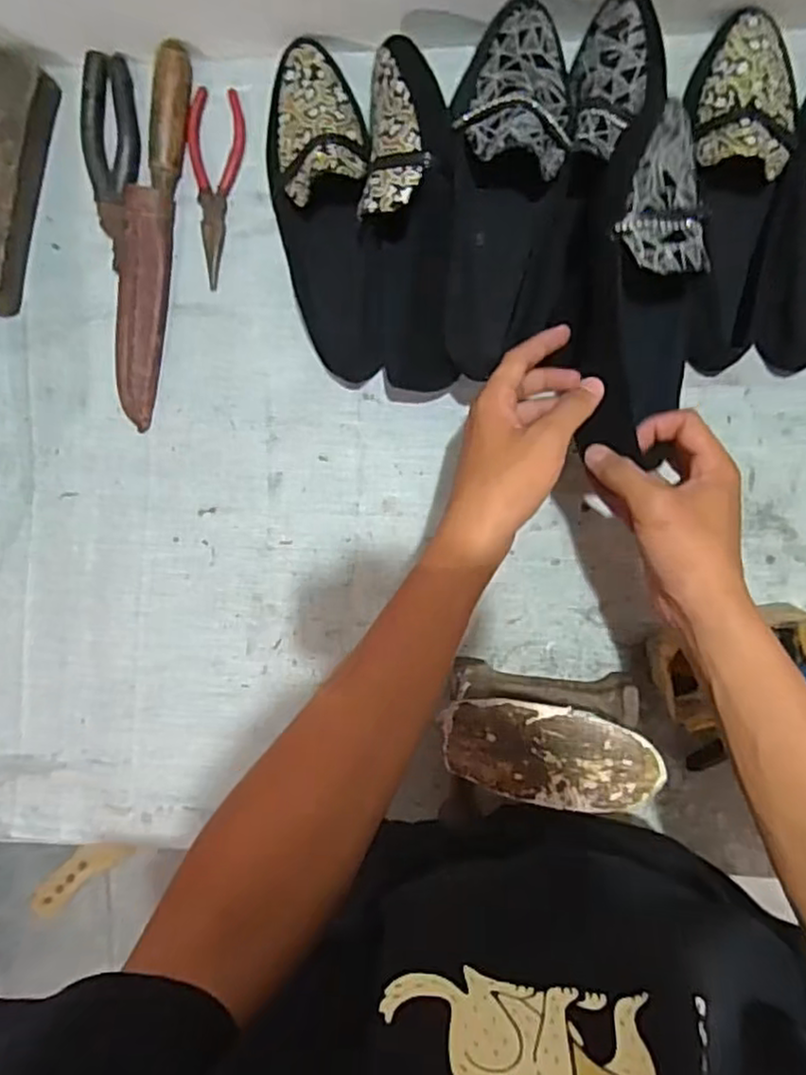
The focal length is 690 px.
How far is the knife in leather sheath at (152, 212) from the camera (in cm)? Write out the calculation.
Opposite edges: (169, 39), (129, 420)
True span across the line of sight ~ 32.1 cm
Span in the image = sqrt((169 - 129)**2 + (420 - 39)**2) = 383 px
Depth = focal length * true span / span in the image = 690 * 32.1 / 383 = 57.8 cm
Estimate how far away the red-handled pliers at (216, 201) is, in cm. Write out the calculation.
Opposite edges: (207, 91), (207, 276)
True span across the line of sight ~ 15.4 cm
Span in the image = 276 - 91 = 185 px
Depth = focal length * true span / span in the image = 690 * 15.4 / 185 = 57.4 cm
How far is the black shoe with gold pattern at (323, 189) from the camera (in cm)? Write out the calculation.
Opposite edges: (312, 38), (334, 376)
True span across the line of sight ~ 26.8 cm
Span in the image = sqrt((334 - 312)**2 + (376 - 38)**2) = 339 px
Depth = focal length * true span / span in the image = 690 * 26.8 / 339 = 54.5 cm
